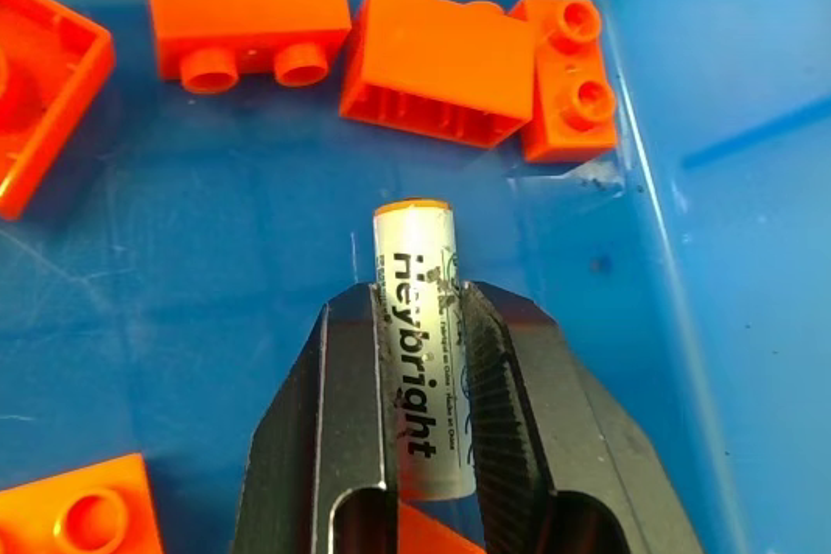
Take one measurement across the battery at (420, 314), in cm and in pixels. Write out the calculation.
Physical size ≈ 5.0 cm
Opposite edges: (411, 201), (436, 499)
Size in the image = √((436 - 411)² + (499 - 201)²) = 299 px
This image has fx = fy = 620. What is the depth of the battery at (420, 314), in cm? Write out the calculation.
Distance from the camera = focal length · physical size / size in the image = 620 · 5.0 / 299 = 10.4 cm
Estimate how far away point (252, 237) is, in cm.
11.7
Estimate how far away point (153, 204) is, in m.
0.112
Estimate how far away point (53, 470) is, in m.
0.099
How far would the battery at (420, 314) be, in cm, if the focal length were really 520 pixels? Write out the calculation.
Distance from the camera = focal length · physical size / size in the image = 520 · 5.0 / 299 = 8.7 cm
